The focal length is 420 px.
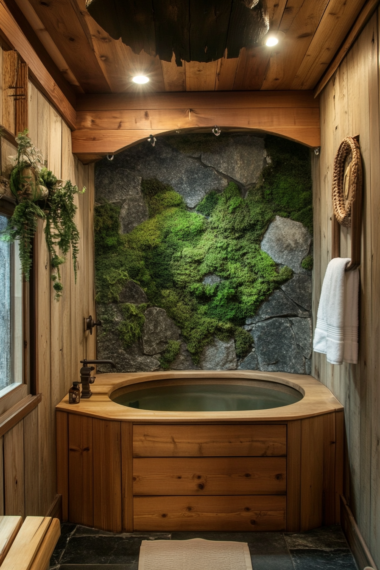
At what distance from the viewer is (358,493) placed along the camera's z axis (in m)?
1.90

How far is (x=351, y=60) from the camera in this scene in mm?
1976

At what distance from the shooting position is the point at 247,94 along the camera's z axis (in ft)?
8.48

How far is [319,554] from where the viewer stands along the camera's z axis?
187cm

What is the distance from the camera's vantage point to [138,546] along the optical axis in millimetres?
1938

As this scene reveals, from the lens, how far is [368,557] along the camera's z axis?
1.68 metres

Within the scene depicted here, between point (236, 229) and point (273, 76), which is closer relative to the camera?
point (273, 76)

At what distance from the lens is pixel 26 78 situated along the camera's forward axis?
66.8 inches

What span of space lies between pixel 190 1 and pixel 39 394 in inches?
65.1

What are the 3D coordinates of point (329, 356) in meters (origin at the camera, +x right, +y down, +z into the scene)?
(0.63, 0.32, 1.91)

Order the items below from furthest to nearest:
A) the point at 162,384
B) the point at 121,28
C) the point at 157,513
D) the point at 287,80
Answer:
the point at 162,384, the point at 287,80, the point at 157,513, the point at 121,28

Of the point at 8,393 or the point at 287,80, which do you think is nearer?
the point at 8,393

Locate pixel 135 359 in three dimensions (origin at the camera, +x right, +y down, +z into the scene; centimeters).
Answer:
(-40, 54, 303)

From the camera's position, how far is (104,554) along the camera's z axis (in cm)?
189

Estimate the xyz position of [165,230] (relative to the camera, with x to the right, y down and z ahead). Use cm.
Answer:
(-18, -39, 304)

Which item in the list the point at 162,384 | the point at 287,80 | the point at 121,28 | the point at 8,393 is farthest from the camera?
the point at 162,384

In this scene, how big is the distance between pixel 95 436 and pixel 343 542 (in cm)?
128

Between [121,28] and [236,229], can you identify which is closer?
[121,28]

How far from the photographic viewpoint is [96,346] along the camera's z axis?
3.04m

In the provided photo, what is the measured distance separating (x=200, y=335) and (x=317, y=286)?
0.88 meters

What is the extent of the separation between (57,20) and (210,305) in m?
1.92

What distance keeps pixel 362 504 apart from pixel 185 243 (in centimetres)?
191

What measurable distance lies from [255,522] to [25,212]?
1765mm
